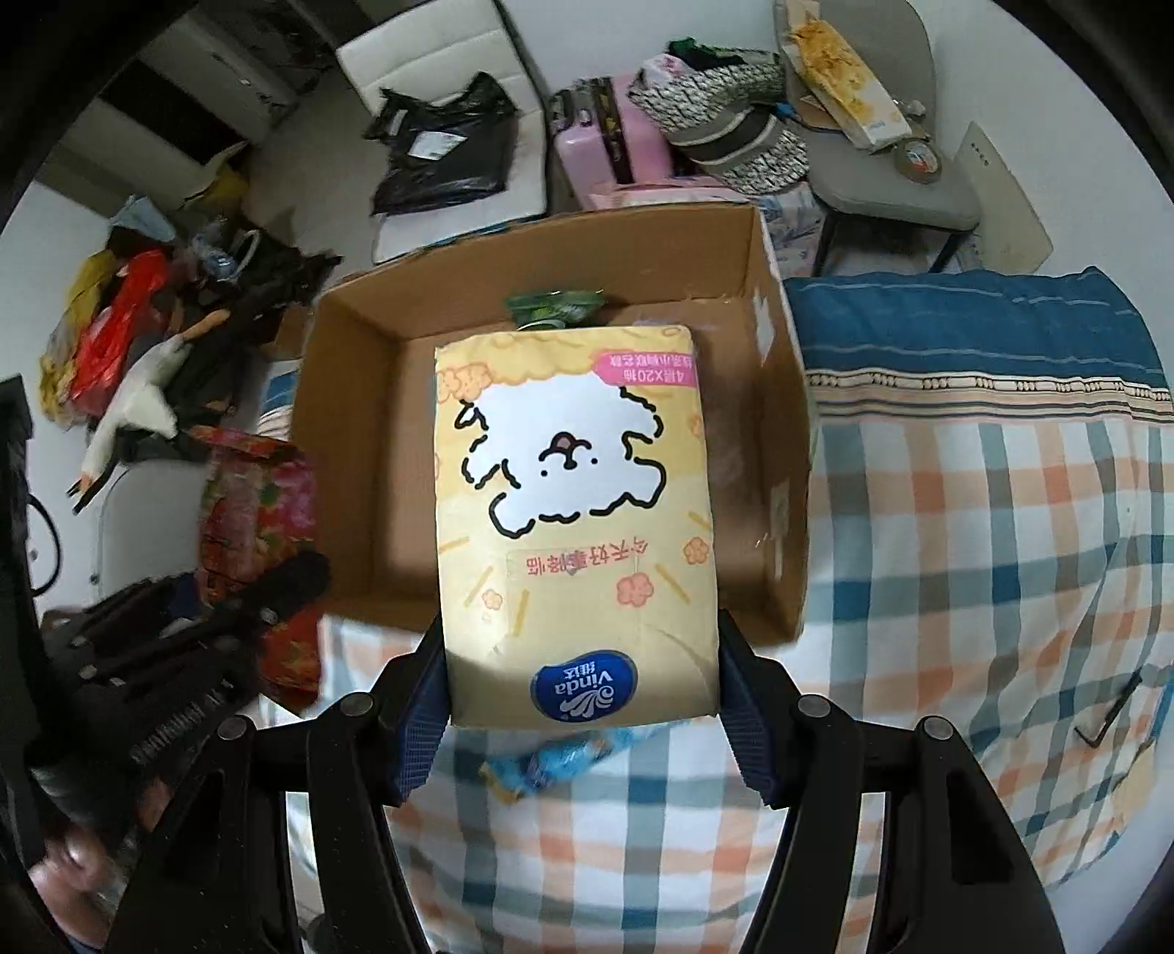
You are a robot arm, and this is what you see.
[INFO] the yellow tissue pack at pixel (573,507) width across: 5.9cm
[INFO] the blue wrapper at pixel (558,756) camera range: 28.1cm
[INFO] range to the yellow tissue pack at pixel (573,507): 8.9cm
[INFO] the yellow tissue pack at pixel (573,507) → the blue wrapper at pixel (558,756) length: 26.3cm
